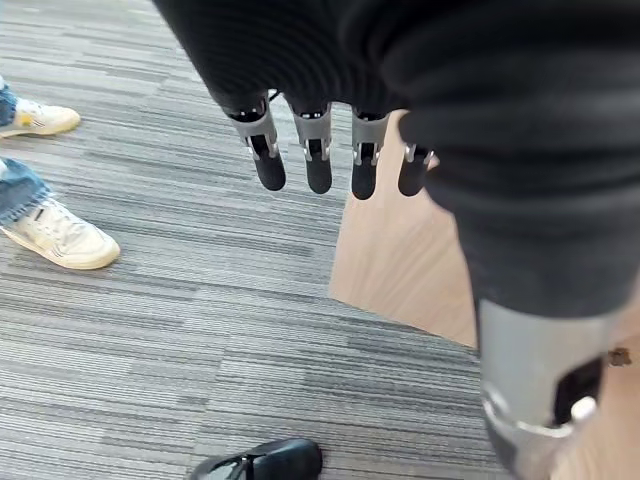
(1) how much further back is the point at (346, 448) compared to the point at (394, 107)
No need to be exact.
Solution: 0.38 m behind.
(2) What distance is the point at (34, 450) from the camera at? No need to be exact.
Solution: Roughly 0.43 m.
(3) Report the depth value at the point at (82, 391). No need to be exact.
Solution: Approximately 0.47 m.
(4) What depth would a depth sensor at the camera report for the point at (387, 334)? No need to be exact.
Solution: 0.54 m.
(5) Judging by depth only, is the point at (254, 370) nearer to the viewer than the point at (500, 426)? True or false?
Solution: False
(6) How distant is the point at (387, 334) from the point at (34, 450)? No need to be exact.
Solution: Looks like 0.54 m.
